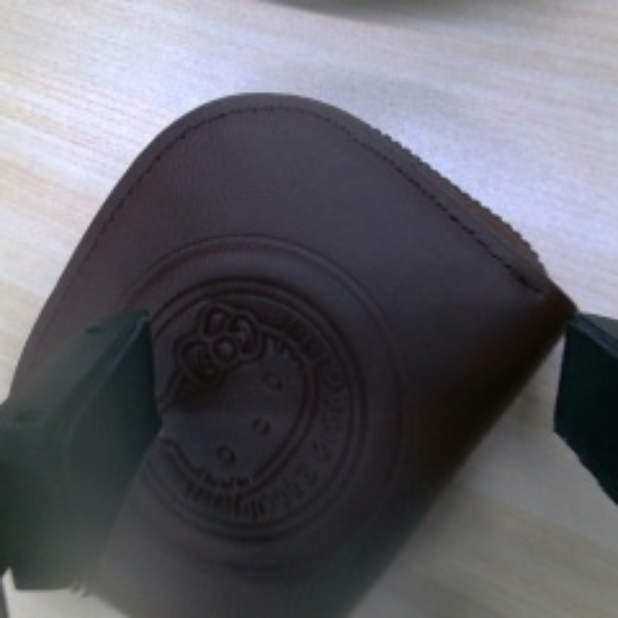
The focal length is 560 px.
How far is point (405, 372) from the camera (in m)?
0.10
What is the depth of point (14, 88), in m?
0.15
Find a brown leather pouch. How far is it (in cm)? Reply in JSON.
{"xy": [354, 302], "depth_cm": 10.1}
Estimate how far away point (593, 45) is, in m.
0.12
